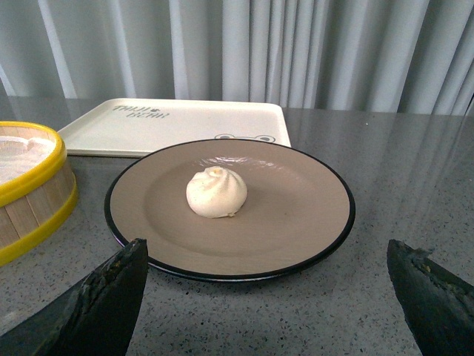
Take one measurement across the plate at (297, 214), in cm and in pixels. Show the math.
True size ~ 20.5 cm
Opposite edges: (105, 210), (354, 210)
Size in pixels = 354 - 105 = 249 px
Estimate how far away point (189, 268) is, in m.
0.192
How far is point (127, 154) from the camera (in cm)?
42.8
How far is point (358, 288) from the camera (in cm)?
23.4
